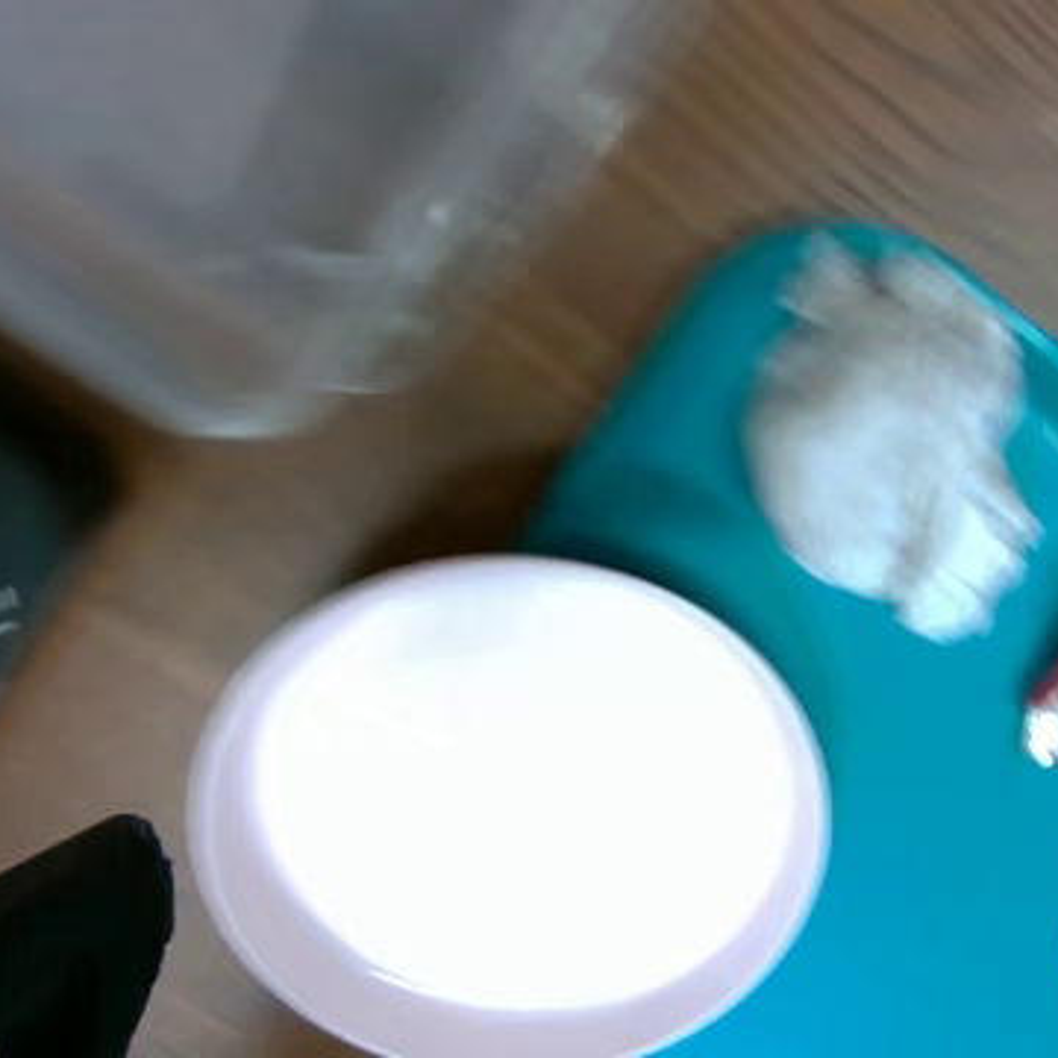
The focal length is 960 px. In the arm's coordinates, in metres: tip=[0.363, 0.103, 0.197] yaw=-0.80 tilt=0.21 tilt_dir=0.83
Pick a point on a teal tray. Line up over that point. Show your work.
Teal tray: pixel (927, 971)
Spot straight below the gripper: (632, 482)
Error right in the image ≈ 0.104 m
Error up in the image ≈ -0.171 m
Image right, in the arm's axes = (cos(yaw), sin(yaw)) = (cos(-0.80), sin(-0.80)) = (0.697, -0.717)
Image up, in the arm's axes = (-sin(yaw), cos(yaw)) = (0.717, 0.697)
Move = error right × image right + error up × image up = 0.104 × (0.697, -0.717) + (-0.171) × (0.717, 0.697) = (-0.050, -0.194) m
Target = tip + move = (0.363, 0.103) + (-0.050, -0.194) = (0.313, -0.091) m
Distance to move = √((-0.050)² + (-0.194)²) = 0.200 m
Lined up already (within 0.02 m)? 0.200 ≥ 0.02, so no
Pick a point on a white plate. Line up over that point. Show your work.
White plate: pixel (509, 774)
Spot straight below the gripper: (632, 482)
Error right in the image ≈ -0.038 m
Error up in the image ≈ -0.093 m
Image right, in the arm's axes = (cos(yaw), sin(yaw)) = (cos(-0.80), sin(-0.80)) = (0.697, -0.717)
Image up, in the arm's axes = (-sin(yaw), cos(yaw)) = (0.717, 0.697)
Move = error right × image right + error up × image up = -0.038 × (0.697, -0.717) + (-0.093) × (0.717, 0.697) = (-0.093, -0.038) m
Target = tip + move = (0.363, 0.103) + (-0.093, -0.038) = (0.270, 0.065) m
Distance to move = √((-0.093)² + (-0.038)²) = 0.100 m
Lined up already (within 0.02 m)? 0.100 ≥ 0.02, so no
